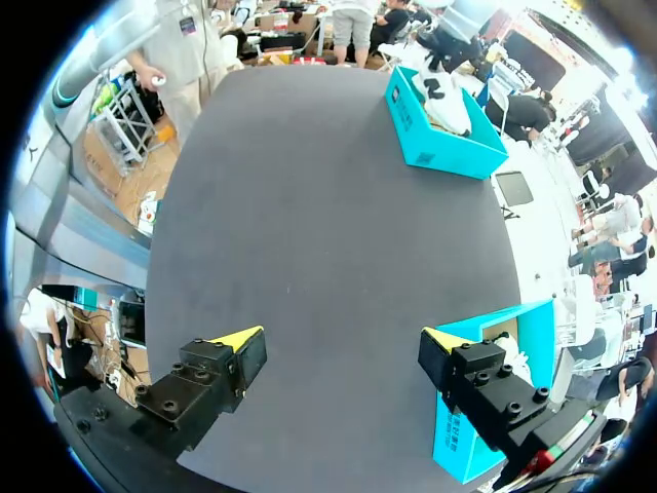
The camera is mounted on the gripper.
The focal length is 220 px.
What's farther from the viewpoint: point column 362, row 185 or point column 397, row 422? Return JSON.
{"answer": "point column 362, row 185"}
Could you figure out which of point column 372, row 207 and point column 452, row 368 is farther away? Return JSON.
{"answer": "point column 372, row 207"}
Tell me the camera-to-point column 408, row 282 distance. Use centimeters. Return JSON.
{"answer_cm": 43.3}
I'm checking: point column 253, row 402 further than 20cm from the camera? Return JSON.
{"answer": true}
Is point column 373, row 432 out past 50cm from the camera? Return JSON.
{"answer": false}
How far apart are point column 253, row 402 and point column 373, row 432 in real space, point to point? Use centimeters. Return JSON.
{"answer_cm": 24.9}
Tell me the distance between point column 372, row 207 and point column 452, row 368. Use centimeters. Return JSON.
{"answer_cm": 42.4}
